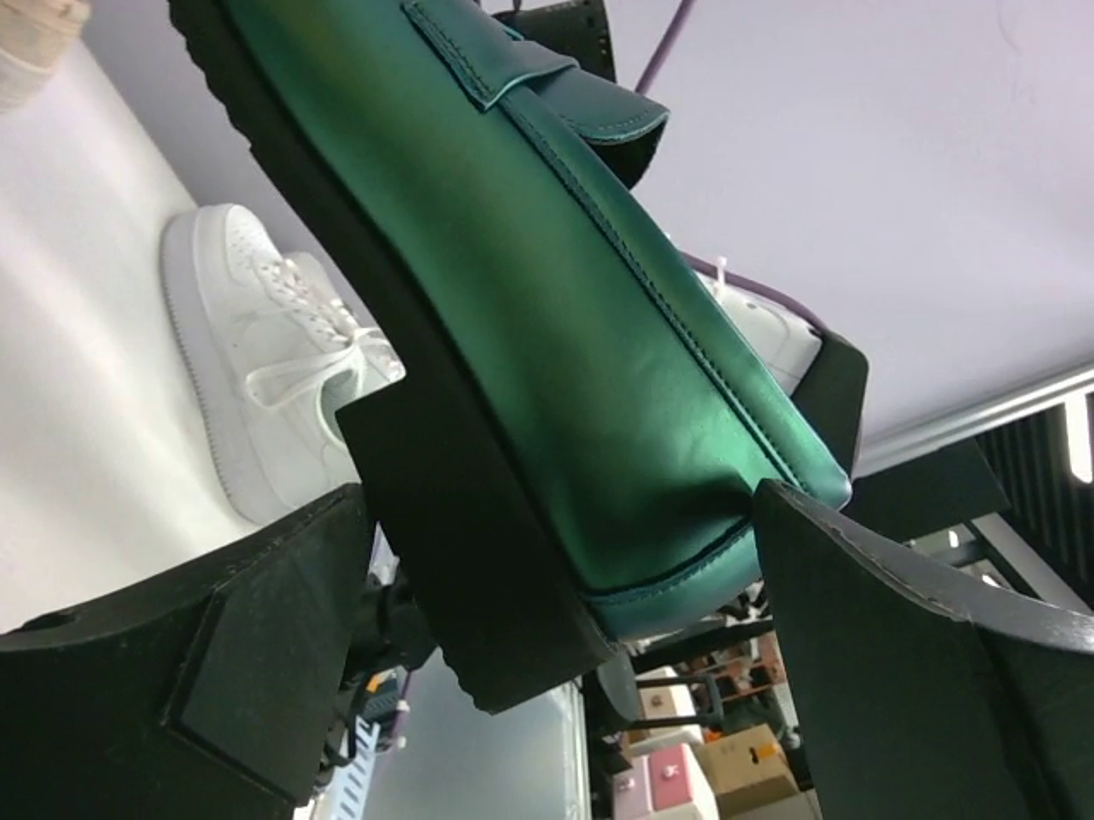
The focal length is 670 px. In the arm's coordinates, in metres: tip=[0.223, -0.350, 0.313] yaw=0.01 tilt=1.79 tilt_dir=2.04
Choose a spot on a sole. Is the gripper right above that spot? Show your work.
Sole: at (515, 627)
Where the gripper would land: (560, 496)
Offset right in the image ≈ 0.020 m, ignoring height (the point only appears left of the landing spot because of the viewpoint)
Offset up in the image ≈ -0.010 m
Image right, in the arm's axes = (cos(yaw), sin(yaw)) = (cos(0.01), sin(0.01)) = (1.000, 0.010)
Image up, in the arm's axes = (-sin(yaw), cos(yaw)) = (-0.010, 1.000)
Move = offset right · image right + offset up · image up = 0.020 · (1.000, 0.010) + (-0.010) · (-0.010, 1.000) = (0.020, -0.010) m
Goal = tip + move = (0.223, -0.350) + (0.020, -0.010) = (0.243, -0.360) m
Distance to move = √(0.020² + (-0.010)²) = 0.022 m
Lined up (within 0.02 m)? 0.022 ≥ 0.02, so no
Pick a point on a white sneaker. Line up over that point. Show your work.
White sneaker: at (279, 354)
Where the gripper would land: (560, 496)
Offset right in the image ≈ -0.040 m
Offset up in the image ≈ 0.343 m
Image right, in the arm's axes = (cos(yaw), sin(yaw)) = (cos(0.01), sin(0.01)) = (1.000, 0.010)
Image up, in the arm's axes = (-sin(yaw), cos(yaw)) = (-0.010, 1.000)
Move = offset right · image right + offset up · image up = -0.040 · (1.000, 0.010) + 0.343 · (-0.010, 1.000) = (-0.043, 0.343) m
Goal = tip + move = (0.223, -0.350) + (-0.043, 0.343) = (0.180, -0.007) m
Distance to move = √((-0.043)² + 0.343²) = 0.346 m
Lined up already (within 0.02 m)? 0.346 ≥ 0.02, so no
